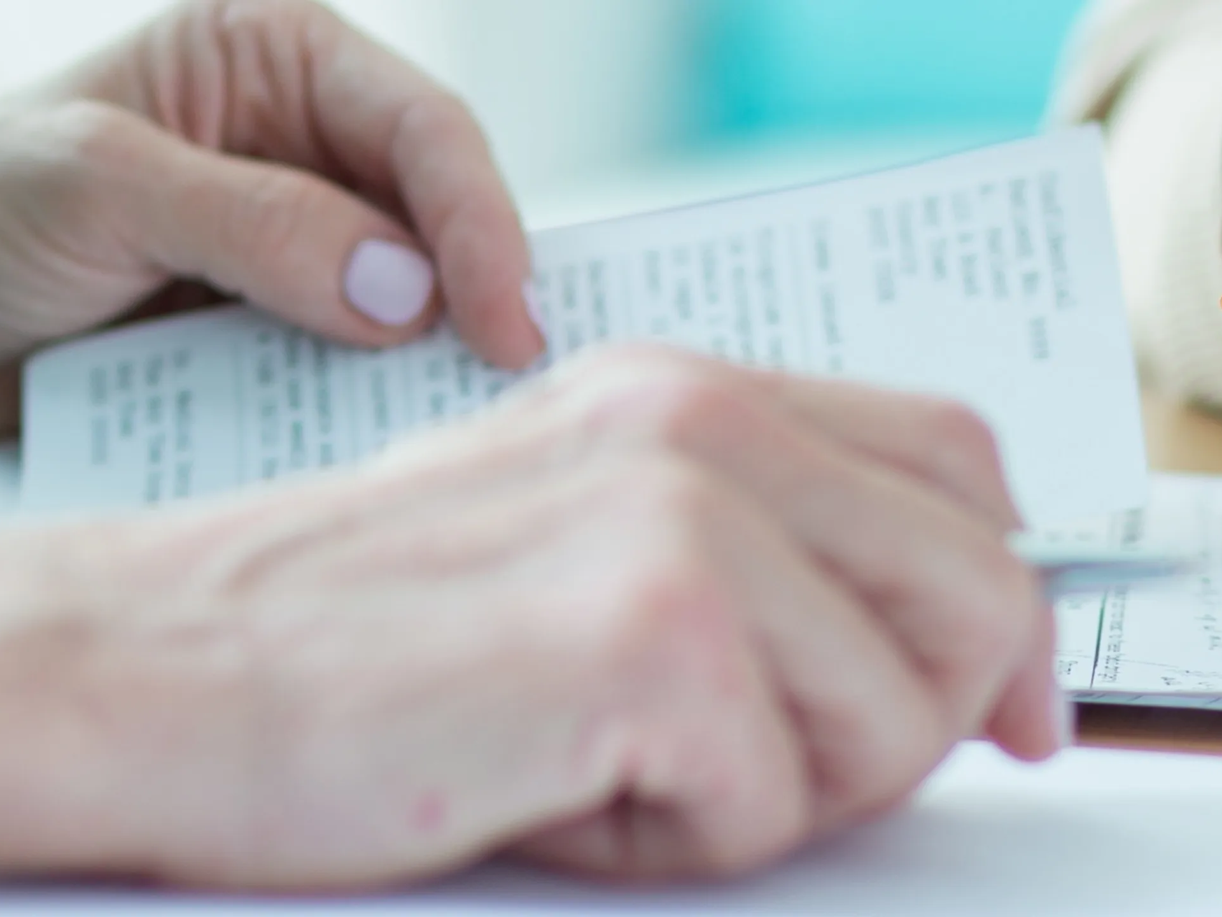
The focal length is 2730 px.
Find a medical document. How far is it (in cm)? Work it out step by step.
Location: (697, 284)
Opposite edges: (32, 412), (1117, 284)
Span in the image = √((1117 − 32)² + (412 − 284)²) = 1093 px
Real span ≈ 20.5 cm
Distance = focal length × real span / span in the image = 2730 × 20.5 / 1093 = 51.2 cm
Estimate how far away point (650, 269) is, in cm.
52.2
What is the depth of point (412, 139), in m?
0.54
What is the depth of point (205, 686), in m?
0.30
